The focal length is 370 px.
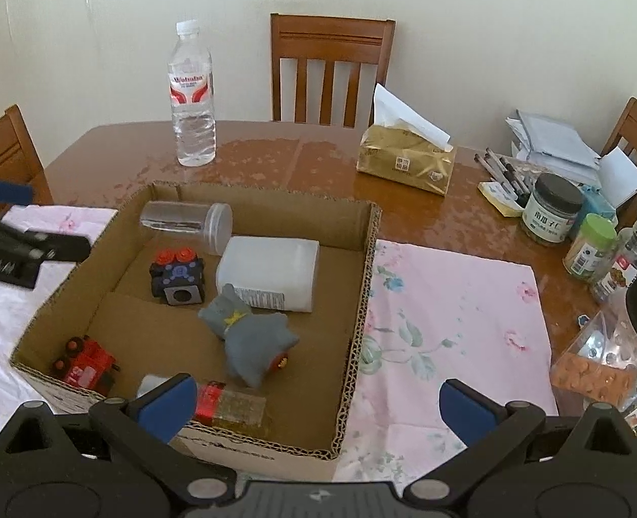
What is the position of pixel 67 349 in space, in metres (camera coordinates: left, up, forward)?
(0.210, -0.071, 0.257)

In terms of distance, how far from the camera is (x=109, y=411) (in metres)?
0.077

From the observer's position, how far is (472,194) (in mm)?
521

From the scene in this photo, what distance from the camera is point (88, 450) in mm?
74

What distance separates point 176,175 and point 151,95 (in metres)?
1.012

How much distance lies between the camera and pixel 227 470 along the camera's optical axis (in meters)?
0.234

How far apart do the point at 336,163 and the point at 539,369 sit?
39.6 cm

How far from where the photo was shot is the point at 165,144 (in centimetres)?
60.2

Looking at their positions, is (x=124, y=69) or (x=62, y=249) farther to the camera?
(x=124, y=69)

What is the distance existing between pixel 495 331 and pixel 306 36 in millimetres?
1068

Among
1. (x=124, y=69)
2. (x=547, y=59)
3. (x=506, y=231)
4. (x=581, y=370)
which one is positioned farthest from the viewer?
(x=124, y=69)

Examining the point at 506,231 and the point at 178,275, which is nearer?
the point at 178,275

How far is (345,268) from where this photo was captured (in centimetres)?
38.1

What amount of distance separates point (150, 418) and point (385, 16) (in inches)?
49.77

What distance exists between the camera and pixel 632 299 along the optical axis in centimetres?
20.7

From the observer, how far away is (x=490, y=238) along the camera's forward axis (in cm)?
44.9

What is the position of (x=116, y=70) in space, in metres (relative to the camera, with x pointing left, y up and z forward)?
(0.790, 0.763, 1.200)

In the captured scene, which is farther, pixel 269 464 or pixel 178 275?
pixel 178 275

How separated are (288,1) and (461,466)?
1.303 meters

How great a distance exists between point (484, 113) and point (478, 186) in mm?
842

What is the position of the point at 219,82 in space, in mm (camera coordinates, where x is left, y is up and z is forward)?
(358, 647, 1234)

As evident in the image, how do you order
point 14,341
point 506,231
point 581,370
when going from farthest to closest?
point 506,231
point 14,341
point 581,370

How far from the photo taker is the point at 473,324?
13.65 inches
